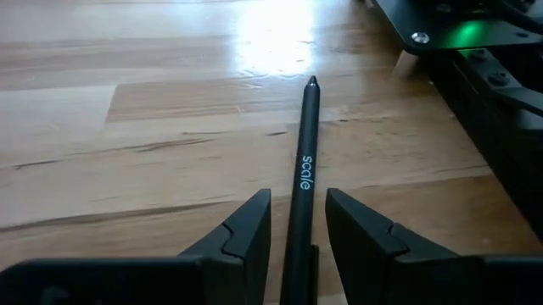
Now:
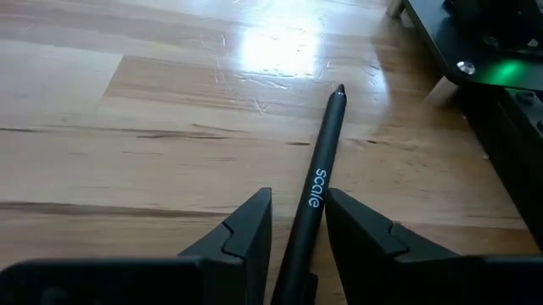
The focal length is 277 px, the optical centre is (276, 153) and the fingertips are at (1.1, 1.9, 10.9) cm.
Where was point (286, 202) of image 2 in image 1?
[277, 184]
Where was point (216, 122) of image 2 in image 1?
[203, 127]
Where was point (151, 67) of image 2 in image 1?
[142, 90]
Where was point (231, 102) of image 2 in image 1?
[213, 108]
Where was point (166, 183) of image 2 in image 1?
[166, 185]
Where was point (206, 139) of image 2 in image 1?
[197, 143]
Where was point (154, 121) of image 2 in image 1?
[148, 136]
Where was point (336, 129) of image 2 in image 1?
[314, 117]
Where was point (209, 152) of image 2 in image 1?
[200, 154]
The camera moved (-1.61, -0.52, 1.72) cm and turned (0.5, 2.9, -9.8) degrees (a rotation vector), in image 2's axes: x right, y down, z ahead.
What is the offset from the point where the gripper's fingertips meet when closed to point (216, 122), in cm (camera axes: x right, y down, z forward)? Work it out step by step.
Same point in image 1: (203, 127)
Lens distortion: small
With the camera's turn undone = (203, 127) rotated by (-0.5, -2.9, 9.8) degrees = (193, 116)
Shift in x = 193 - 216 = -23 px
Pixels from centre = 193 - 276 = -83 px
Depth = (focal length * move right - pixels from centre * move ahead) / shift = (277 * (-1.61) - (-83) * 1.72) / (-23) = (-445.97 - (-142.76)) / (-23) = -303.21 / (-23) = 13.2 cm
Right of the camera = (x - centre x) * depth / focal length = (216 - 276) * 13.2 / 277 = -2.9 cm
Down from the camera = (y - centre y) * depth / focal length = (122 - 153) * 13.2 / 277 = -1.5 cm
Offset = (right, down, depth) - fingertips = (-2.9, -1.5, 13.2) - (1.1, 1.9, 10.9) = (-4.0, -3.4, 2.3) cm
Between the fingers? no
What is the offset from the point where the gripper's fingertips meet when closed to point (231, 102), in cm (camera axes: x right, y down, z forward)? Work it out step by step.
Same point in image 1: (213, 108)
Lens distortion: small
With the camera's turn undone = (213, 108) rotated by (-0.5, -2.9, 9.8) degrees = (207, 99)
Shift in x = 207 - 231 = -24 px
Pixels from centre = 207 - 276 = -69 px
Depth = (focal length * move right - pixels from centre * move ahead) / shift = (277 * (-1.61) - (-69) * 1.72) / (-24) = (-445.97 - (-118.68)) / (-24) = -327.29 / (-24) = 13.6 cm
Right of the camera = (x - centre x) * depth / focal length = (231 - 276) * 13.6 / 277 = -2.2 cm
Down from the camera = (y - centre y) * depth / focal length = (102 - 153) * 13.6 / 277 = -2.5 cm
Offset = (right, down, depth) - fingertips = (-2.2, -2.5, 13.6) - (1.1, 1.9, 10.9) = (-3.3, -4.4, 2.7) cm
Between the fingers? no
